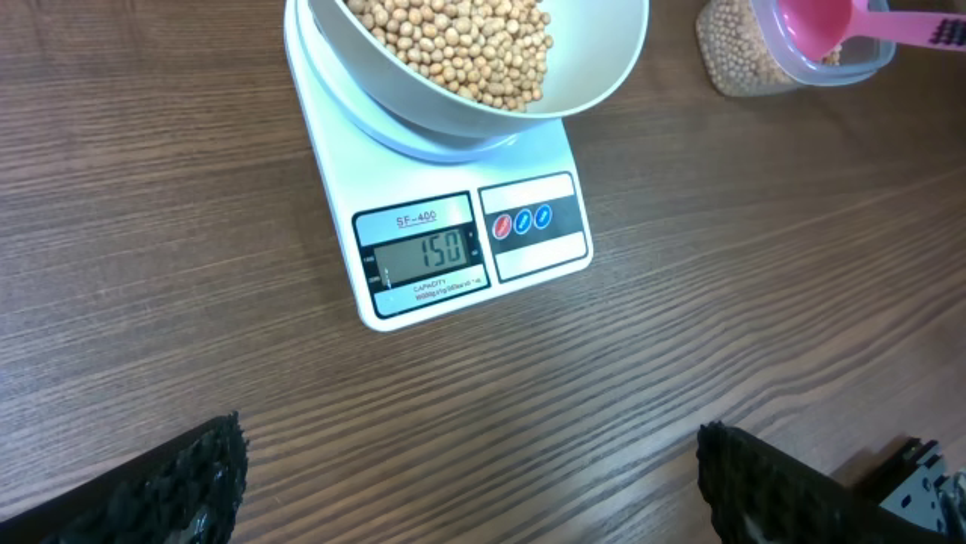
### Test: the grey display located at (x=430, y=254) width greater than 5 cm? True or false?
False.

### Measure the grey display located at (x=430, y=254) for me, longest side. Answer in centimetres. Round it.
5 cm.

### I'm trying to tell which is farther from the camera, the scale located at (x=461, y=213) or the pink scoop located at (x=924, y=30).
The pink scoop.

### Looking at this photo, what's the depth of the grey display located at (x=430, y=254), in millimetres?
262 mm.

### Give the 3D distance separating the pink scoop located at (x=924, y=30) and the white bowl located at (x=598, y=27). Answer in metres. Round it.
0.25 m.

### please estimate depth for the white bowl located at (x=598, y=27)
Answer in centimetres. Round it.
26 cm.

